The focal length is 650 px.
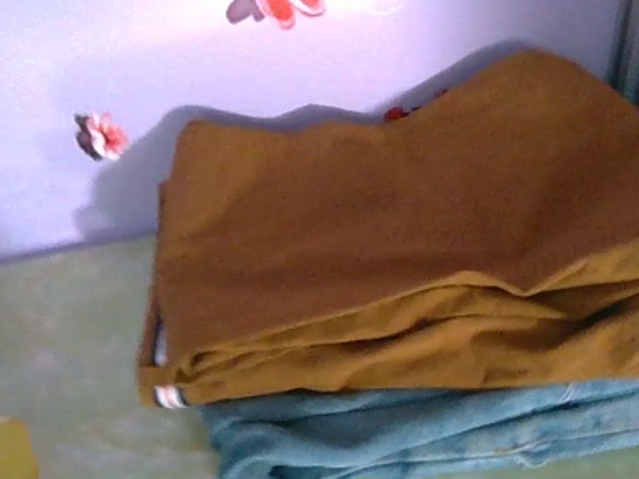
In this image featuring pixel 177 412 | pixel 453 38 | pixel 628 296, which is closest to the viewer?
pixel 628 296

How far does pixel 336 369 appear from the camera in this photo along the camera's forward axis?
14.25 inches

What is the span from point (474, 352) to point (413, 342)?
0.037 metres

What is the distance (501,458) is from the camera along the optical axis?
1.187 feet

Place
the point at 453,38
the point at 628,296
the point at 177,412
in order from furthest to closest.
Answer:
the point at 453,38 → the point at 177,412 → the point at 628,296

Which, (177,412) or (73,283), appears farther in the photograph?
(73,283)

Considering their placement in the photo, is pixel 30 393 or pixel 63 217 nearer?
pixel 30 393

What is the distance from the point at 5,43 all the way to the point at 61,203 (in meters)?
0.142

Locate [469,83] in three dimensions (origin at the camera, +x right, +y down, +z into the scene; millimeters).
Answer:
(117, -122, 491)

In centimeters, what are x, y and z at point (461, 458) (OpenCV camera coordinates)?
(7.9, 12.1, 36.2)

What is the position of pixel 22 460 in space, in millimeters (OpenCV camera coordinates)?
(-43, 32, 97)

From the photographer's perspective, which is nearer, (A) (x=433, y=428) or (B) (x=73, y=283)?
(A) (x=433, y=428)

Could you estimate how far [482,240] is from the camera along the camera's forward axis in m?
0.407

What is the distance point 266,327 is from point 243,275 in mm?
56

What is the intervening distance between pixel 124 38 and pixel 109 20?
16mm

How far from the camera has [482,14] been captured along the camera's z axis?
0.486m

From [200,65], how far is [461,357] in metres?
0.284

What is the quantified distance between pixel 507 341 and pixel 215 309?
166 mm

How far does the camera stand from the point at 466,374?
36.6 cm

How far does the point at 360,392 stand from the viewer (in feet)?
1.223

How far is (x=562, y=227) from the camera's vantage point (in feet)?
1.270

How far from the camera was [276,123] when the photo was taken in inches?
20.50

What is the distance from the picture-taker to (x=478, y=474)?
372 millimetres
